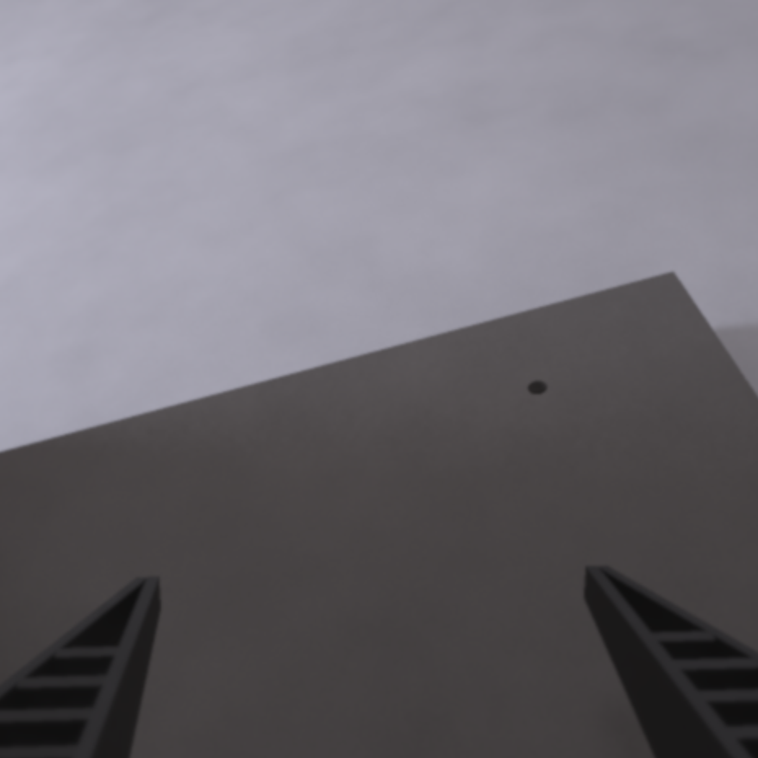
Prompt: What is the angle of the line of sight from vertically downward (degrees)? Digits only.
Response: 47

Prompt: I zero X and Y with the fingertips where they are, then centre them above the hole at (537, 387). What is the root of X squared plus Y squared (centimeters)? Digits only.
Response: 6.8

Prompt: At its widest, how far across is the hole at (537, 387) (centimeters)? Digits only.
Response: 0.4

